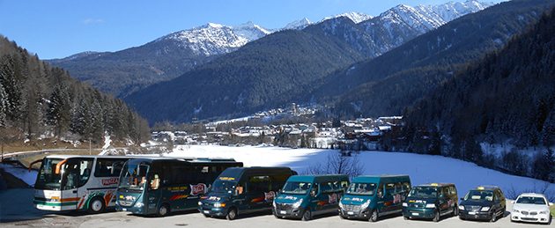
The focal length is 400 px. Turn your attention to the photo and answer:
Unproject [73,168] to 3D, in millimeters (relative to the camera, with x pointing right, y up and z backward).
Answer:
(-11900, -3187, -23453)

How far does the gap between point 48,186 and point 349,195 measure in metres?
17.0

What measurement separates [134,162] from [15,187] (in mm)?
18310

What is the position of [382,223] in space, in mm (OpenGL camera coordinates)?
(5541, -5750, -21156)

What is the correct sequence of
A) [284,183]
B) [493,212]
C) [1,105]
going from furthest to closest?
[1,105], [284,183], [493,212]

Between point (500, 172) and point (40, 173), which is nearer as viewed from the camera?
point (40, 173)

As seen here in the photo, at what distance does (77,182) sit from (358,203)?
16114mm

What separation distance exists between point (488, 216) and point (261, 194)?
12369 mm

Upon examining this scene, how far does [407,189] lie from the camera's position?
25.0m

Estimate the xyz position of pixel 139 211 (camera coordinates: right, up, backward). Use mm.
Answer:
(-7573, -5372, -22078)

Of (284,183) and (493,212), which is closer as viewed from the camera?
(493,212)

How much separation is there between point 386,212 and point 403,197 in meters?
2.39

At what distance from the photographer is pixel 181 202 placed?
23.9 metres

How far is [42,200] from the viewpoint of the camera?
22547 mm

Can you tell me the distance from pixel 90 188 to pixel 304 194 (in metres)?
12.8

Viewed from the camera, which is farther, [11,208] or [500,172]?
[500,172]

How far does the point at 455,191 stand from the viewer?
2467 cm

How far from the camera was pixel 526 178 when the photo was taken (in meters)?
71.7

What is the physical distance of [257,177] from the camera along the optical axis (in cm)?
2380

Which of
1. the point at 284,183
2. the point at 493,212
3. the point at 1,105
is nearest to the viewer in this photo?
the point at 493,212

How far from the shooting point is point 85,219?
21.5 meters

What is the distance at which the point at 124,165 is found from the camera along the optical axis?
23.6m

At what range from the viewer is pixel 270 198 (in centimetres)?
2414
